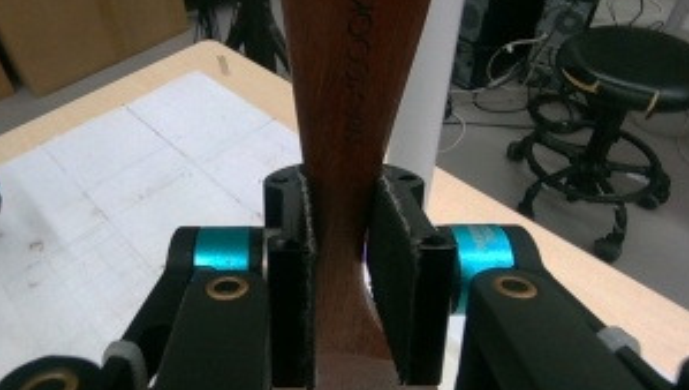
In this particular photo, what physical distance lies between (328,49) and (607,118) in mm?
1337

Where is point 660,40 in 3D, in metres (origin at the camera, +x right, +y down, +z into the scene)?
(0.700, -0.346, 1.194)

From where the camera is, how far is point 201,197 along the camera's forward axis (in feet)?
1.89

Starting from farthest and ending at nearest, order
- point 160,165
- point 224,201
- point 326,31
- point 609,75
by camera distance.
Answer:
point 609,75, point 160,165, point 224,201, point 326,31

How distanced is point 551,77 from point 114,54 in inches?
64.58

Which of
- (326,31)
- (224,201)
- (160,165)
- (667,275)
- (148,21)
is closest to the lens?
(326,31)

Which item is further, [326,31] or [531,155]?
[531,155]

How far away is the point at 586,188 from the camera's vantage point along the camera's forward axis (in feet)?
4.47

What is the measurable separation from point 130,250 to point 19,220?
15.4 centimetres

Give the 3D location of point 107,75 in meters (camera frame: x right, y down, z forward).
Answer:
(-0.941, -0.476, 1.886)

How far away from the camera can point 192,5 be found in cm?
222.4

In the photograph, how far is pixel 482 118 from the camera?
173.4cm

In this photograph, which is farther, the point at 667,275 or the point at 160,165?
the point at 667,275

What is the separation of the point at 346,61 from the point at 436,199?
509mm

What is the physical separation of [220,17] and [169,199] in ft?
5.92

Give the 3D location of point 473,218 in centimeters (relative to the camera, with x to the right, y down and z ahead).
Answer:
(13.6, 2.5, 55.5)

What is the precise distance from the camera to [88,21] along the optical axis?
1.78 meters

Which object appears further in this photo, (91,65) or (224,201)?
(91,65)

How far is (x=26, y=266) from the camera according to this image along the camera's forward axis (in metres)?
0.50

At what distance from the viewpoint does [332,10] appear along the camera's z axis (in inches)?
2.87

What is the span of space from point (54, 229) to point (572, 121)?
58.77 inches

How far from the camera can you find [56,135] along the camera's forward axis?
0.68 meters

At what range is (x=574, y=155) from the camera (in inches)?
55.18
